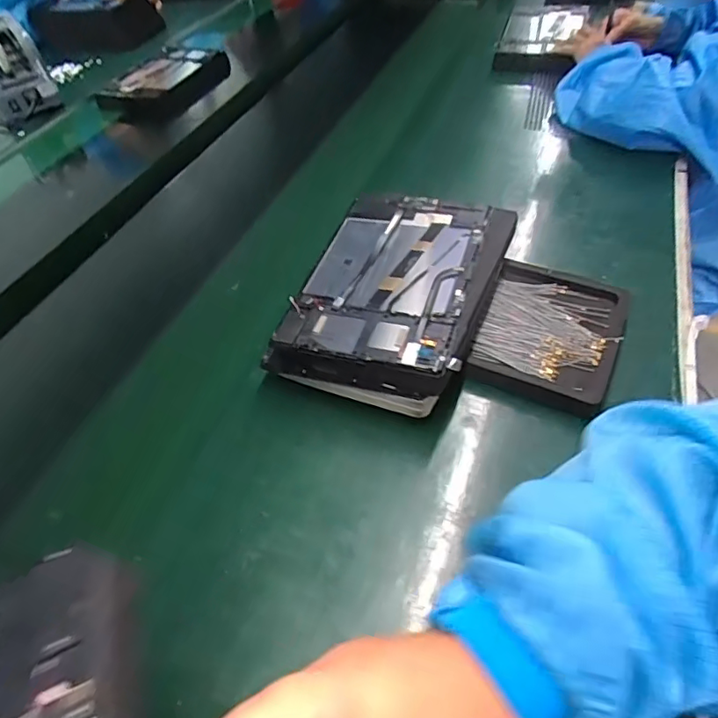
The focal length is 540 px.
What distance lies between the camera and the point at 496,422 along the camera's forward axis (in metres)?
0.471

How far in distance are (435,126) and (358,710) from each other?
1209mm

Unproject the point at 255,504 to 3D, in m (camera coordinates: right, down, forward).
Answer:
(-0.083, 0.116, 0.433)

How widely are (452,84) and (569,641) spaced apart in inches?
43.34

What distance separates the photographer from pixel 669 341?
509mm

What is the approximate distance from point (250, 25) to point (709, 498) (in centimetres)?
223.1

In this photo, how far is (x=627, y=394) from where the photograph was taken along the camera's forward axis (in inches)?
18.71

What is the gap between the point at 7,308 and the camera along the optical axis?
0.753 meters

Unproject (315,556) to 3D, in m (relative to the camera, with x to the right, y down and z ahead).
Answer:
(-0.033, 0.145, 0.404)

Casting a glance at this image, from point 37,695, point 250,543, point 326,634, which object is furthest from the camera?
point 250,543

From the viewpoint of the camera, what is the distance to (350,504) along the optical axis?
432mm

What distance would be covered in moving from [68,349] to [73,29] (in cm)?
114.3

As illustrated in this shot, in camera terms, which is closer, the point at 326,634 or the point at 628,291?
the point at 326,634

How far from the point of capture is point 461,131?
113.7 cm

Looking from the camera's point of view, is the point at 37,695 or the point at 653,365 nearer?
the point at 37,695

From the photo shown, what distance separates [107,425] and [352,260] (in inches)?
12.00

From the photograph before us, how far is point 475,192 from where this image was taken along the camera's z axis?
3.668ft

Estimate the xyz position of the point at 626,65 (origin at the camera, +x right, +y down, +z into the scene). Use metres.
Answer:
(0.349, -0.385, 0.712)

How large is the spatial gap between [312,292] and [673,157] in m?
0.529

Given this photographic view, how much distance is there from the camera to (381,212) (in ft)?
1.933

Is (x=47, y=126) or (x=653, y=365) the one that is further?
(x=47, y=126)

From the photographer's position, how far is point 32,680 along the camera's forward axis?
0.649ft

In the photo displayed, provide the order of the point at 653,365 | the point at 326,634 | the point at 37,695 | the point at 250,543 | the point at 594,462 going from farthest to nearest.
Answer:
the point at 653,365, the point at 250,543, the point at 326,634, the point at 594,462, the point at 37,695
